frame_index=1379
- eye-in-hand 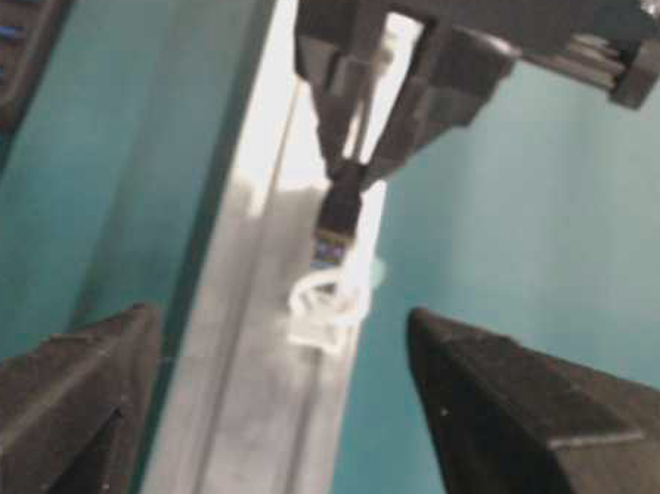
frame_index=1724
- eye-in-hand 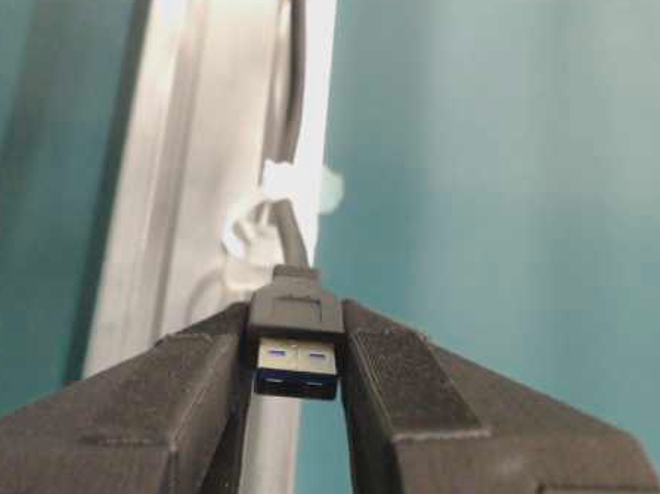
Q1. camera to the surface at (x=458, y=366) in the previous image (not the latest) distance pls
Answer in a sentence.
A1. In camera coordinates, the surface at (x=458, y=366) in the previous image (not the latest) has a depth of 4.7in.

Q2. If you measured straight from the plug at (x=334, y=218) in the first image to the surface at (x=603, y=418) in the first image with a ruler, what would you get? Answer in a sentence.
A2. The estimated distance from the surface at (x=603, y=418) in the first image to the plug at (x=334, y=218) in the first image is 8.7in.

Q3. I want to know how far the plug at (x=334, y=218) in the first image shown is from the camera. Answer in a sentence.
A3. In camera coordinates, the plug at (x=334, y=218) in the first image shown has a depth of 12.2in.

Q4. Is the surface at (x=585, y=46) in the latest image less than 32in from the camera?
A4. yes

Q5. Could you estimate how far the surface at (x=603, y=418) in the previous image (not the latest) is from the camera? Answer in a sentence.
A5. Relative to the camera, the surface at (x=603, y=418) in the previous image (not the latest) sits at a depth of 3.6in.

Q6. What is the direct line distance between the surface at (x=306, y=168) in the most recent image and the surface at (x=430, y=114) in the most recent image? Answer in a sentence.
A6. The surface at (x=306, y=168) in the most recent image and the surface at (x=430, y=114) in the most recent image are 2.2in apart.

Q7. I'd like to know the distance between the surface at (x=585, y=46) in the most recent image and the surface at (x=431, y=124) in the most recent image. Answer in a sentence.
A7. The segment joining the surface at (x=585, y=46) in the most recent image and the surface at (x=431, y=124) in the most recent image has a length of 2.8in.

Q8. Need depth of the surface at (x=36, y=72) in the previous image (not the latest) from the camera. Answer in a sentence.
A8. Relative to the camera, the surface at (x=36, y=72) in the previous image (not the latest) sits at a depth of 15.3in.

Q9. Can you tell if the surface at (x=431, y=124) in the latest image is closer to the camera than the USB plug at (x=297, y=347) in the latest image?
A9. no

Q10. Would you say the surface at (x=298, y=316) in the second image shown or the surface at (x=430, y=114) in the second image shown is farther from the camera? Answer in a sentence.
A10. Of the two, the surface at (x=298, y=316) in the second image shown and the surface at (x=430, y=114) in the second image shown, the farther is the surface at (x=430, y=114) in the second image shown.

